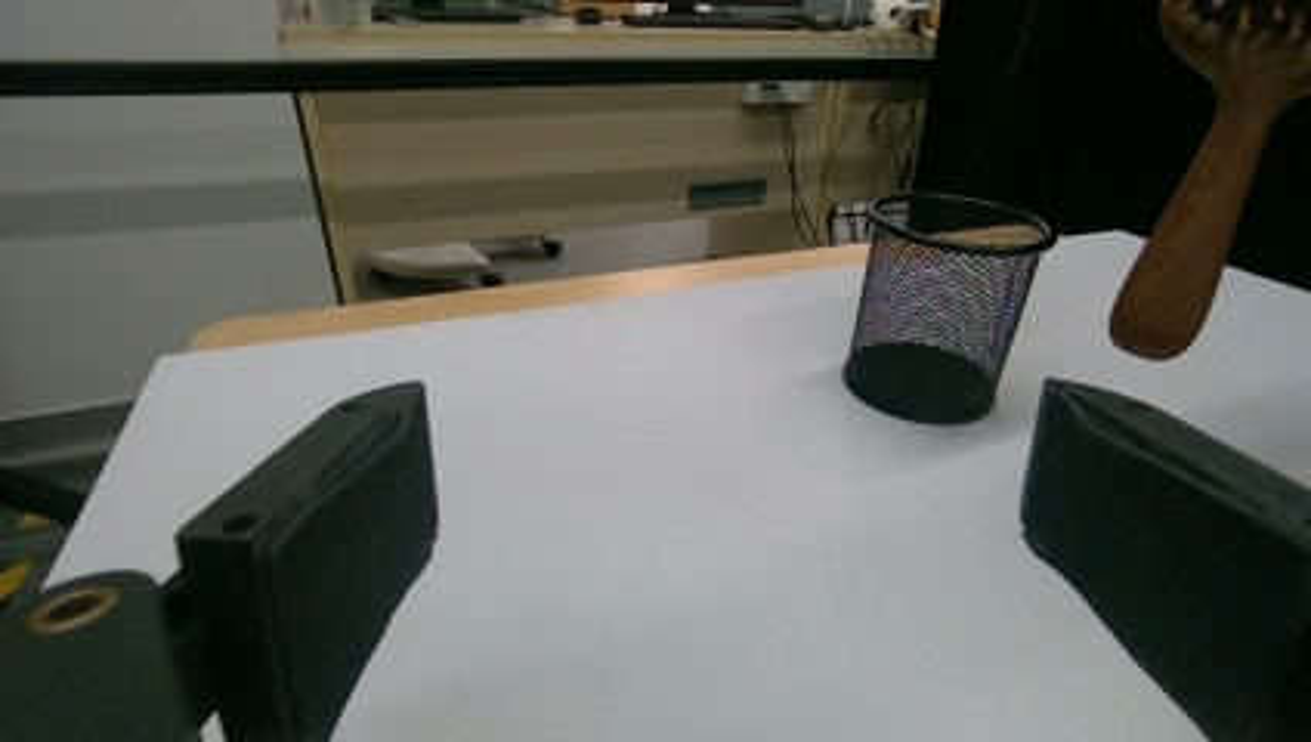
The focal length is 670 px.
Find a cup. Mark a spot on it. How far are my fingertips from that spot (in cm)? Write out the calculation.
Where the fingertips would meet: pixel (713, 415), depth ≈ 11.4 cm
Cup: pixel (956, 245), depth ≈ 30.1 cm
Ahead = object depth - fingertip depth = 30.1 - 11.4 = 18.7 cm
Right of the fingertips ≈ 12.6 cm
Down from the fingertips ≈ -6.4 cm
Total distance = √(ahead² + right² + down²) = √(18.7² + 12.6² + (-6.4)²) = 23.4 cm
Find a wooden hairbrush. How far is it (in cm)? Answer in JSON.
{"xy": [1241, 38], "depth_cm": 24.1}
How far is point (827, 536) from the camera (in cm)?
27.3
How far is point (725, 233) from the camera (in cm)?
209.1
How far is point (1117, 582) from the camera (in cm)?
8.0
